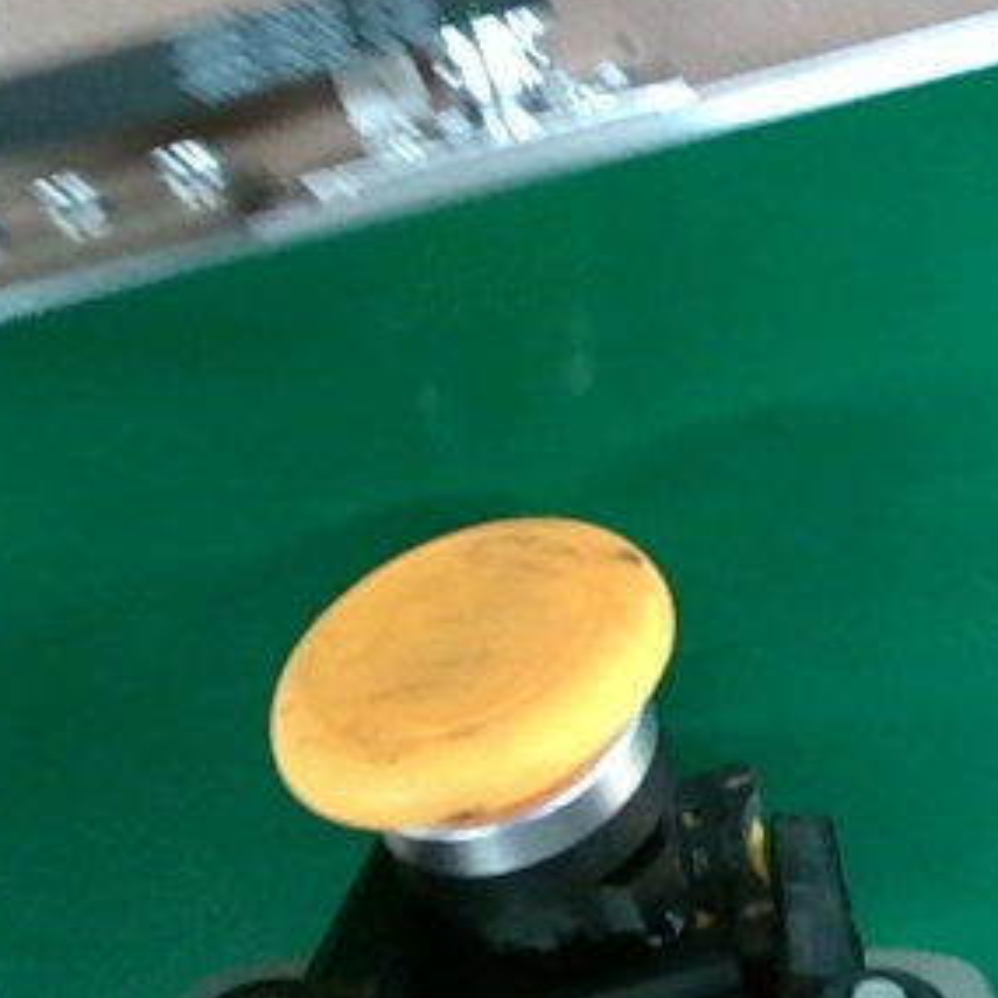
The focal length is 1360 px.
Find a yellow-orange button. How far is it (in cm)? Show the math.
Position in the image: (481, 681)
Edge pixels: (273, 757), (669, 598)
Apparent size = sqrt((669 - 273)**2 + (757 - 598)**2) = 427 px
Physical size ~ 3.8 cm
Distance = focal length * physical size / apparent size = 1360 * 3.8 / 427 = 12.1 cm
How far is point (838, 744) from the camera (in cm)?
18.8
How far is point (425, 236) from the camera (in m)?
0.163
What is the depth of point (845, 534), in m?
0.179
